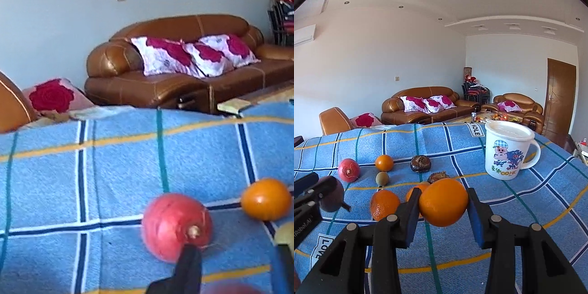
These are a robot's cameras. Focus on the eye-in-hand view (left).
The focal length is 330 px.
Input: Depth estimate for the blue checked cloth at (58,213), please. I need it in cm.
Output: 29cm
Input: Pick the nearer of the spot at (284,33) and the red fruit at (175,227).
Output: the red fruit at (175,227)
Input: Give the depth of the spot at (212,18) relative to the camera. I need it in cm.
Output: 306cm
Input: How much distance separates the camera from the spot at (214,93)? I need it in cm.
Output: 220cm
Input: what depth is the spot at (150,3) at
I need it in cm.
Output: 284cm
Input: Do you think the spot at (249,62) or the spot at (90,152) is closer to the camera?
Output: the spot at (90,152)
